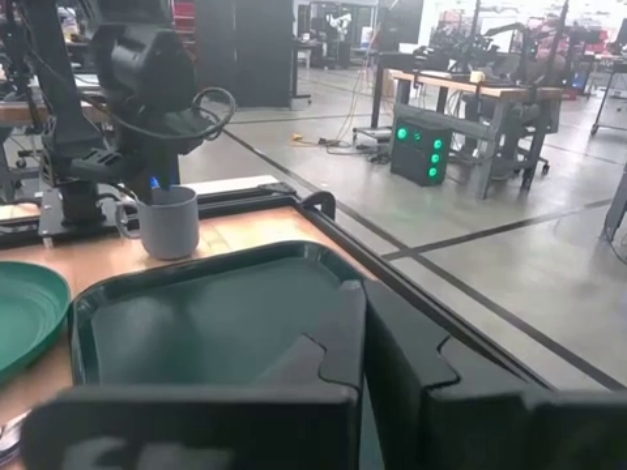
Looking at the spot at (417, 427) and the spot at (52, 261), the one further back is the spot at (52, 261).
Looking at the spot at (342, 163) and the spot at (17, 270), the one further back is the spot at (342, 163).
Looking at the spot at (533, 323) and the spot at (405, 41), the one further back is the spot at (405, 41).
The camera depth at the spot at (466, 235) is 2.80 metres.
Between the spot at (17, 270) and the spot at (52, 261), the distance is 0.07 metres.
Between the spot at (533, 323) and the spot at (417, 427), the distance is 2.24 metres.
